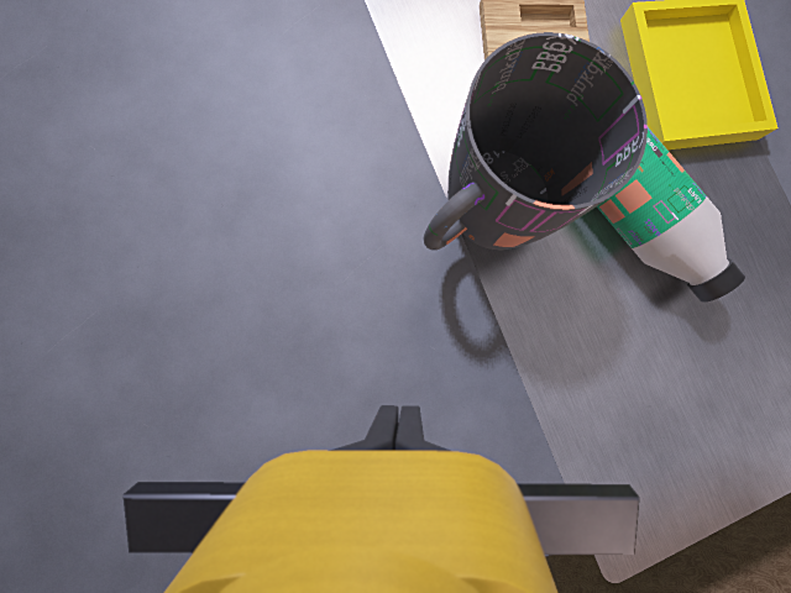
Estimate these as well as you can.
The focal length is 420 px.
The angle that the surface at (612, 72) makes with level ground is 89 degrees.
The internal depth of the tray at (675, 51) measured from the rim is 0.010 m.
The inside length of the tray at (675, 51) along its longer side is 0.096 m.
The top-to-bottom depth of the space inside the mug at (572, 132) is 0.105 m.
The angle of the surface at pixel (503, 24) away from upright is 90 degrees.
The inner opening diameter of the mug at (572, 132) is 0.083 m.
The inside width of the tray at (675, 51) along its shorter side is 0.078 m.
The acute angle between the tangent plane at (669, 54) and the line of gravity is 90 degrees.
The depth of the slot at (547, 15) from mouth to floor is 0.009 m.
